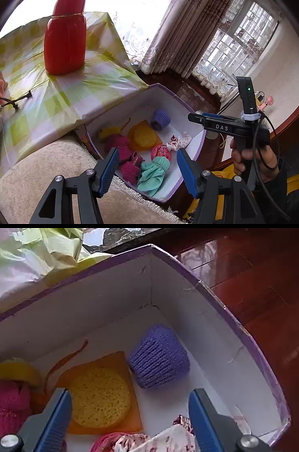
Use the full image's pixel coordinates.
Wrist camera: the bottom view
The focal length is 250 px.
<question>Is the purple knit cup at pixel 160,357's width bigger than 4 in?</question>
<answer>no</answer>
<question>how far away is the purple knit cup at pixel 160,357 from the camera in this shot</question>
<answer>roughly 10.6 in</answer>
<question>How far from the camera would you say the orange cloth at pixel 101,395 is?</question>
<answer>roughly 11.4 in</answer>
